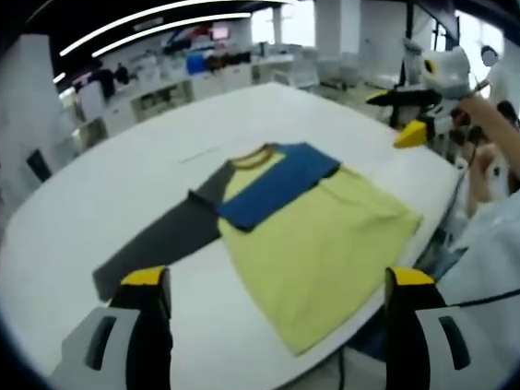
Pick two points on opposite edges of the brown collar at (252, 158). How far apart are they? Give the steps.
Actual size ≈ 12.1 cm
Edge pixels: (234, 167), (274, 149)
Apparent size = √((274 - 234)² + (167 - 149)²) = 44 px
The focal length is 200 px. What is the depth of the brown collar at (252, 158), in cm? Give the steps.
Depth = focal length · actual size / apparent size = 200 · 12.1 / 44 = 55.0 cm
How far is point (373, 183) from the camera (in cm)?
42.6
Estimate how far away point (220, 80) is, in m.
2.085
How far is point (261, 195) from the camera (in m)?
0.412
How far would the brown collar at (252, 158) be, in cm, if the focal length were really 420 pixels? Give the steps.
Depth = focal length · actual size / apparent size = 420 · 12.1 / 44 = 115.5 cm
